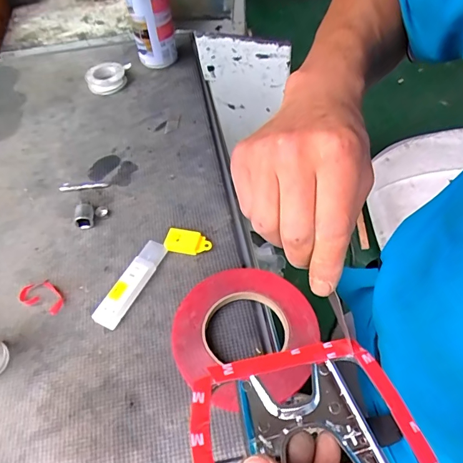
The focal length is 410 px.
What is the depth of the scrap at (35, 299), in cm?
42.9
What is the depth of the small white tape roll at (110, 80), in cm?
66.0
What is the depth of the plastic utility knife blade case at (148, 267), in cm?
43.7
